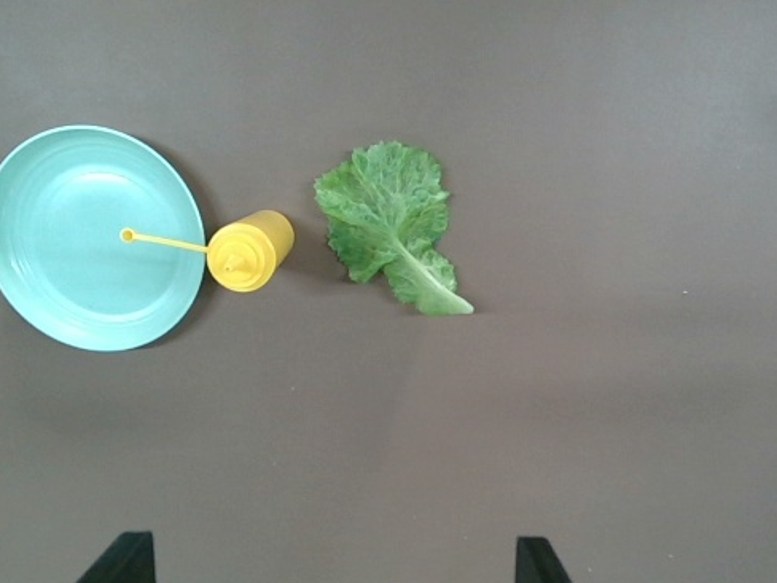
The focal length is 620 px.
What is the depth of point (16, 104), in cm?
53.7
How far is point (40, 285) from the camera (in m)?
0.565
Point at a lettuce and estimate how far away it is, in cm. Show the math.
Position in the image: (386, 228)
Endpoints: (371, 146), (405, 303)
Size in pixels = √((405 - 371)² + (303 - 146)²) = 161 px
Actual size ≈ 14.1 cm
Distance = focal length · actual size / size in pixels = 620 · 14.1 / 161 = 54.3 cm
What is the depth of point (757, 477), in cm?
61.6
